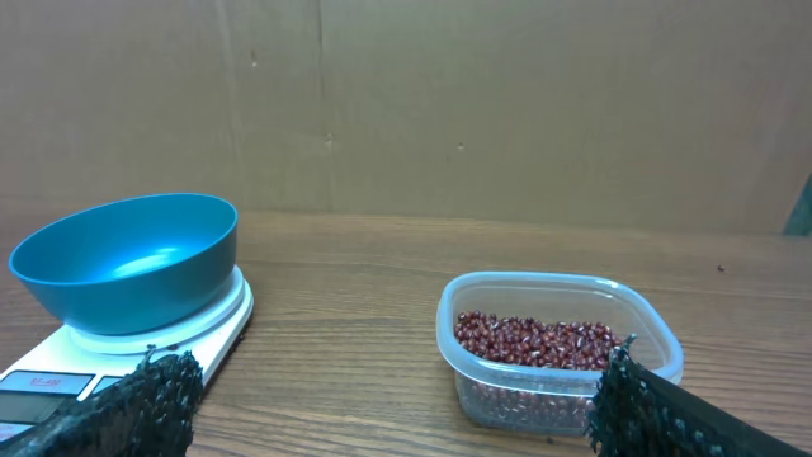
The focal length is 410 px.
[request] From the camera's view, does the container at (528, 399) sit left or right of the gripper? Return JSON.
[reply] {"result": "right"}
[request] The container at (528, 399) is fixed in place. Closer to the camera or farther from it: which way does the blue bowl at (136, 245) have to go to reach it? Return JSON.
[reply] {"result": "closer"}
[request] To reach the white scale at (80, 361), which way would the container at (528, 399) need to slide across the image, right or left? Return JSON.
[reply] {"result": "left"}
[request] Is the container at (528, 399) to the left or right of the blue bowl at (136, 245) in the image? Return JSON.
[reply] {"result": "right"}
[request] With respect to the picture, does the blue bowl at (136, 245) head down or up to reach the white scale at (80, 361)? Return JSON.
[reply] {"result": "down"}
